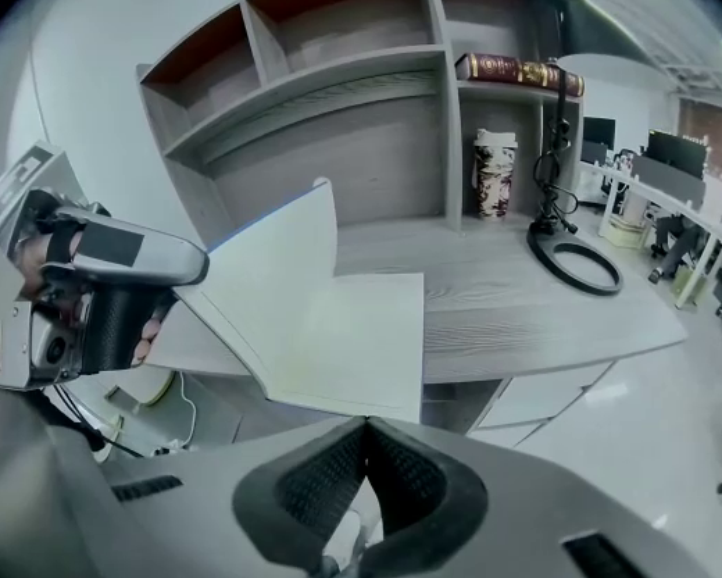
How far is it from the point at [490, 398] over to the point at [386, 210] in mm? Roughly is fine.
475
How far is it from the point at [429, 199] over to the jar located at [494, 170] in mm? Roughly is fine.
172
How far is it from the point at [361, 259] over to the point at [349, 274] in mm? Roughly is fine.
52
